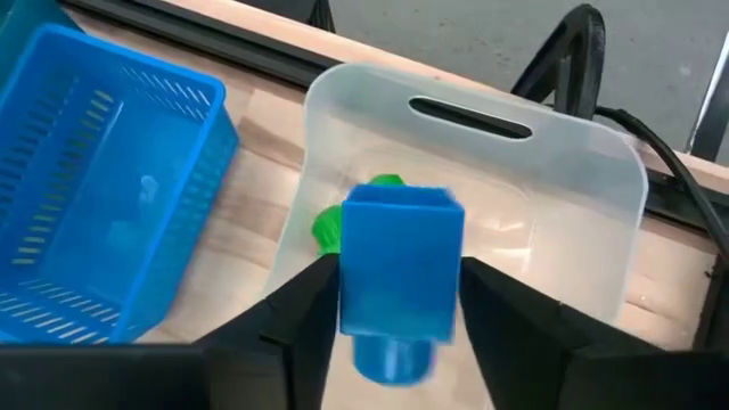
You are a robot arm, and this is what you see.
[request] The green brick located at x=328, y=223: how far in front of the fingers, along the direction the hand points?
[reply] About 8.6 cm
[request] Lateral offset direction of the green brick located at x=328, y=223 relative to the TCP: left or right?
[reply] Left
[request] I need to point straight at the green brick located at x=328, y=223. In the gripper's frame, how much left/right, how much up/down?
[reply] 3.0 cm to the left, 2.2 cm down
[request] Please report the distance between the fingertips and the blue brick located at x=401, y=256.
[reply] About 1.6 cm
